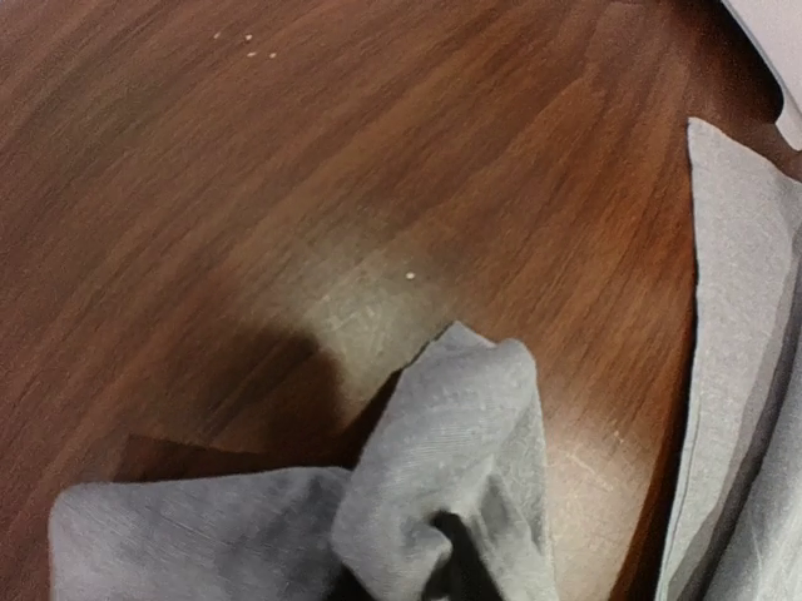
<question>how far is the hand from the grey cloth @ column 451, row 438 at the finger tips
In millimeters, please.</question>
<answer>That's about 28 mm.</answer>
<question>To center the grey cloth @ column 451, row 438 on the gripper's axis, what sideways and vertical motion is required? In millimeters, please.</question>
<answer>Move 7 mm right and 26 mm up.</answer>
